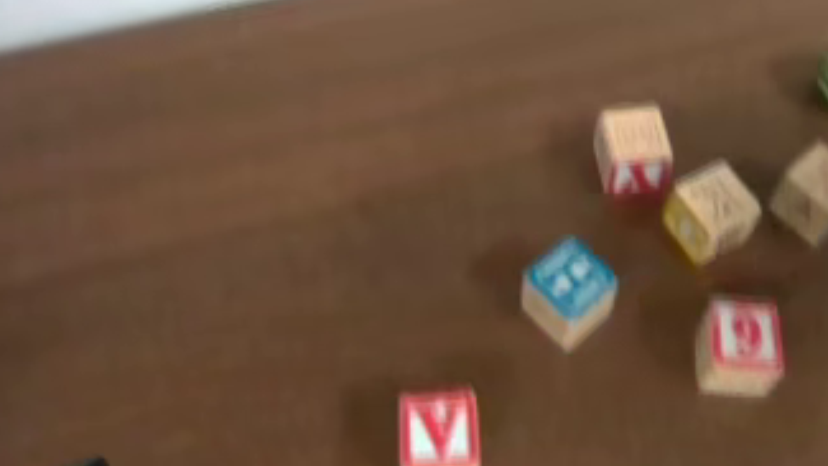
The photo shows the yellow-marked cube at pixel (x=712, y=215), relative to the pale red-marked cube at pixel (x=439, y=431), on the right.
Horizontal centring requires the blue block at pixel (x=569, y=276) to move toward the left.
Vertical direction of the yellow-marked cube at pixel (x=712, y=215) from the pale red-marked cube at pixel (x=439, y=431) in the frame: up
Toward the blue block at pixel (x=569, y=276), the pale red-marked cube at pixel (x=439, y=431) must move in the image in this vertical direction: up.
